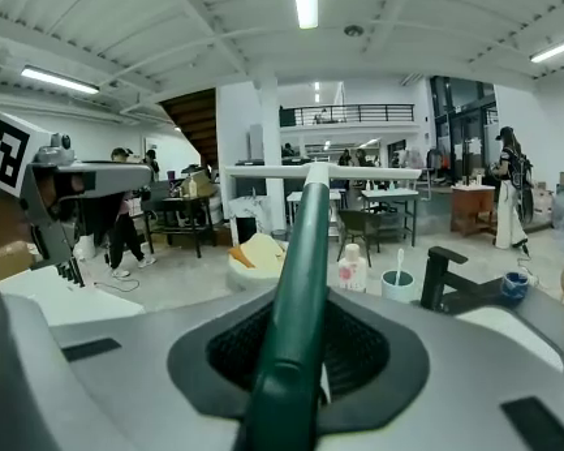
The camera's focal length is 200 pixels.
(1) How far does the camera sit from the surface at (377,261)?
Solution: 2.27 m
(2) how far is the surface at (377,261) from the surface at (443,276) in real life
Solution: 2.03 m
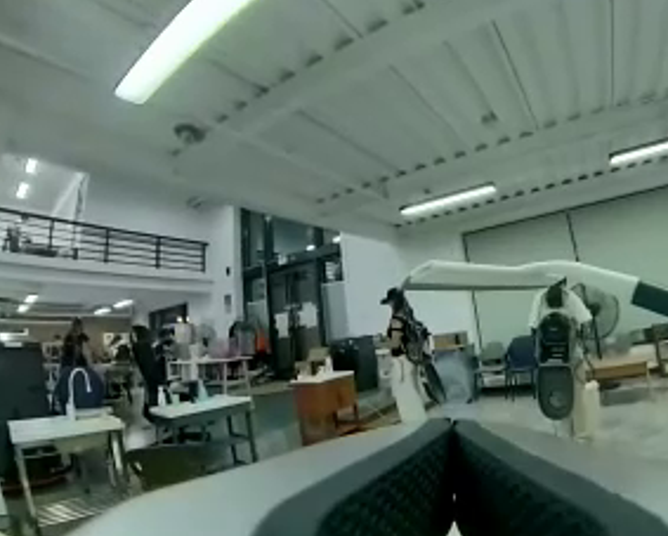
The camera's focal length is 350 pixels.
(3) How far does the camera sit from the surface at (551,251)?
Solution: 4.39 m
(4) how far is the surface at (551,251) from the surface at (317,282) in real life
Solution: 3.87 m
